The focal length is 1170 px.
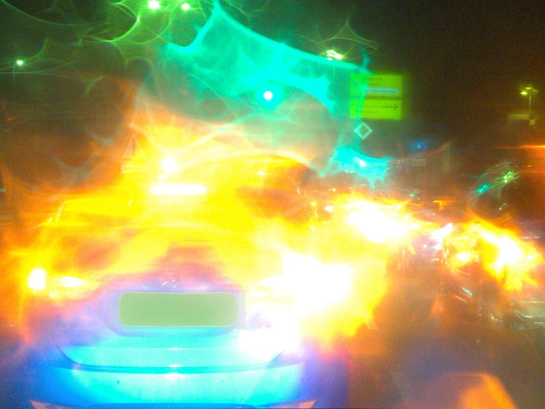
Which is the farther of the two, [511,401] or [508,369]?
[508,369]

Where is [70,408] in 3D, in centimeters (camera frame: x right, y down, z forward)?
(-98, 99, 569)

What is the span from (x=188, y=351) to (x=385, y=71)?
4485 centimetres

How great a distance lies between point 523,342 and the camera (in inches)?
382

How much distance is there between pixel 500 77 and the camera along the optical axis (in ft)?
161

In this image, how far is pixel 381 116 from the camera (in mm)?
49728

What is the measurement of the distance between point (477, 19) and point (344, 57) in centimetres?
580

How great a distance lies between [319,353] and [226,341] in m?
0.45

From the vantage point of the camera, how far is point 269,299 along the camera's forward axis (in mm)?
5669

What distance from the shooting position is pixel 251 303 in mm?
5679

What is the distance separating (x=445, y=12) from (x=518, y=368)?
40.7 m

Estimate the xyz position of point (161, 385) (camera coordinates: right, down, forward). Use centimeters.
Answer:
(-53, 86, 558)

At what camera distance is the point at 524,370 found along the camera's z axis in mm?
9758

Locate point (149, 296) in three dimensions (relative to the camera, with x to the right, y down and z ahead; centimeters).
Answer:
(-60, 44, 566)

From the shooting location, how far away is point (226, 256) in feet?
18.5

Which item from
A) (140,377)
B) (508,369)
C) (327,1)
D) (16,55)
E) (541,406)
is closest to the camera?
(140,377)

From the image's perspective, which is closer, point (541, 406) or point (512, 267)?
point (541, 406)

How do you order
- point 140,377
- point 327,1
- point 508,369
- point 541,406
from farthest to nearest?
point 327,1
point 508,369
point 541,406
point 140,377

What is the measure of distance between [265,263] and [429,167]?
1604 inches

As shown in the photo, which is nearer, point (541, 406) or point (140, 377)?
point (140, 377)

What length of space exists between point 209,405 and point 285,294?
0.64 metres

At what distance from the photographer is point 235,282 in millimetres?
5652

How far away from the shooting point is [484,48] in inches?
1934
